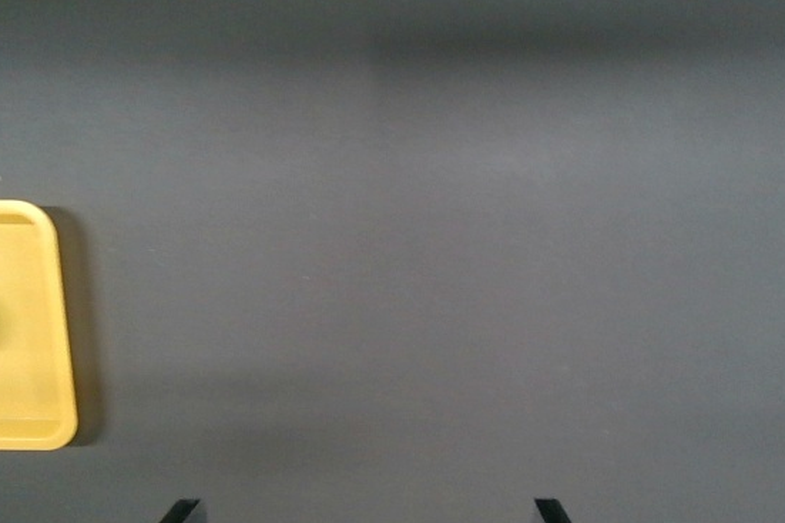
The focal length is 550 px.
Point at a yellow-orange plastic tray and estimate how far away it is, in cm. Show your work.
Position in the image: (6, 379)
Opposite edges: (5, 201), (5, 448)
Apparent size = 448 - 201 = 247 px
Actual size ~ 26.3 cm
Depth = focal length * actual size / apparent size = 550 * 26.3 / 247 = 58.6 cm
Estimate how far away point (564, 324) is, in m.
0.58
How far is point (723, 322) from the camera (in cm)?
58.2
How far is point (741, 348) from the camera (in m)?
0.59
